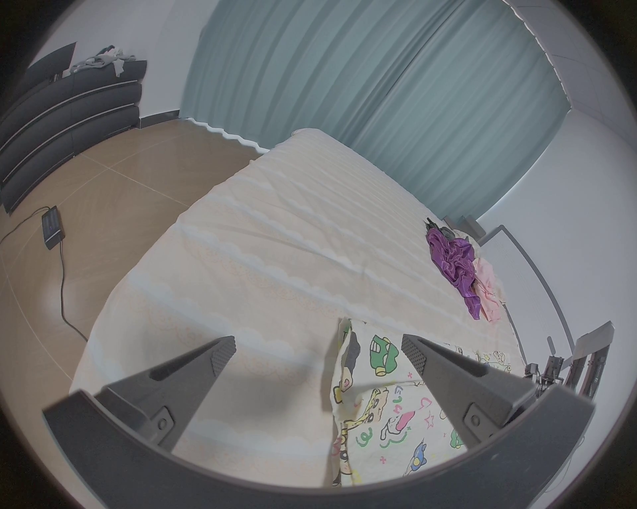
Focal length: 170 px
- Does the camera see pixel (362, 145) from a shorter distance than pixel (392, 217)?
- nope
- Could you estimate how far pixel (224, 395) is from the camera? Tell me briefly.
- Maybe 9.5 cm.
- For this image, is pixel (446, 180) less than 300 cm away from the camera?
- yep
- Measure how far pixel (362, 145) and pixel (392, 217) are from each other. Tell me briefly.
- Somewhere around 105.8 cm.
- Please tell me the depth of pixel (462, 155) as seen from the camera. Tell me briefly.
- Roughly 112.9 cm.
